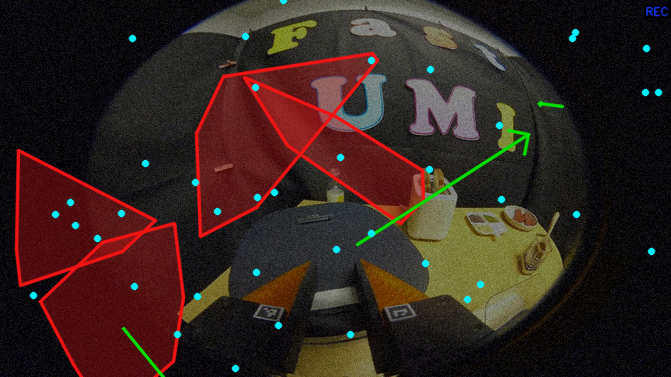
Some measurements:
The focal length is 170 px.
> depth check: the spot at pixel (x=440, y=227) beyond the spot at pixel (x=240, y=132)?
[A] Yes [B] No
B
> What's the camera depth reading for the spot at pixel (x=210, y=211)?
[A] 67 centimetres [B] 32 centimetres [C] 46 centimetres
A
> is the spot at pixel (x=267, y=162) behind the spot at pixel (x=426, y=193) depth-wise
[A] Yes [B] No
A
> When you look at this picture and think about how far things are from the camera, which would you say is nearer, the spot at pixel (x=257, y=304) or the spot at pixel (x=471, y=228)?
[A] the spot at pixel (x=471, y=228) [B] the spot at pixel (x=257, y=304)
B
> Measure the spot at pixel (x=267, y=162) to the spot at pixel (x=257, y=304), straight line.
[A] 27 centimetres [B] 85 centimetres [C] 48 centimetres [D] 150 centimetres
B
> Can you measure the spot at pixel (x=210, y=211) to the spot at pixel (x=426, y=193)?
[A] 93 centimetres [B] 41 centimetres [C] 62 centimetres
A
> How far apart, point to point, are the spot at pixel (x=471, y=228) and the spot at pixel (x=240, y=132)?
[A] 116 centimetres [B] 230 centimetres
A
